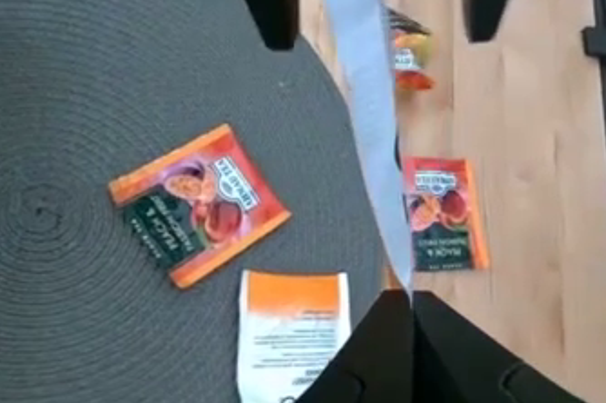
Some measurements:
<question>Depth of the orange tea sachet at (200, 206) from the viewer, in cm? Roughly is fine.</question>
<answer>About 32 cm from the camera.</answer>
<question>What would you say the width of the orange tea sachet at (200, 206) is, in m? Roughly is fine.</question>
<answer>About 0.07 m across.</answer>
